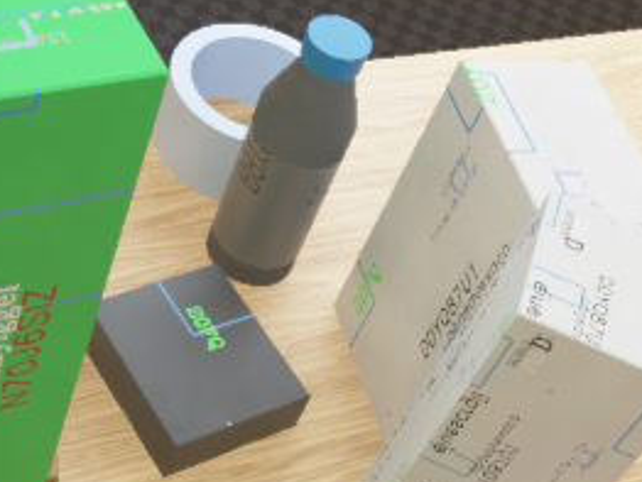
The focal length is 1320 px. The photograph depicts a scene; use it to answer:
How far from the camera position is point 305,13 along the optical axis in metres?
2.408

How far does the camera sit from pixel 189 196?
0.727 meters

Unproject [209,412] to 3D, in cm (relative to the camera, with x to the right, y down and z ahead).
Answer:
(-5.1, 7.8, 60.1)

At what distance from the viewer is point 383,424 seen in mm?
656

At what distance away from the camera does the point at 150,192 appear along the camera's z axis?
720 mm

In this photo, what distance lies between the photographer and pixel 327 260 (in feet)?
2.385

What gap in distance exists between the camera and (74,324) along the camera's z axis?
36.0cm

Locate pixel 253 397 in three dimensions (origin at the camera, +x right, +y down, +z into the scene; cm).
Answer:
(-3.1, 7.3, 61.5)

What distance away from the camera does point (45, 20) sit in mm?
297

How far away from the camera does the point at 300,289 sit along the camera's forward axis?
70.6 centimetres

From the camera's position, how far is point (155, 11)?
2.287m
